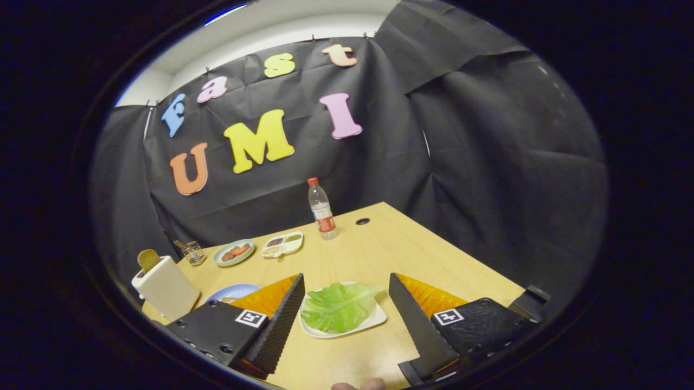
In this image, the depth of the spot at 462,241 is roughly 0.850 m.
In this image, the depth of the spot at 333,96 is roughly 0.838 m.
In this image, the depth of the spot at 289,251 is roughly 0.525 m.
In this image, the depth of the spot at 463,223 is roughly 0.821 m.
In this image, the depth of the spot at 365,283 is roughly 0.316 m.
In this image, the depth of the spot at 452,163 is roughly 0.785 m.
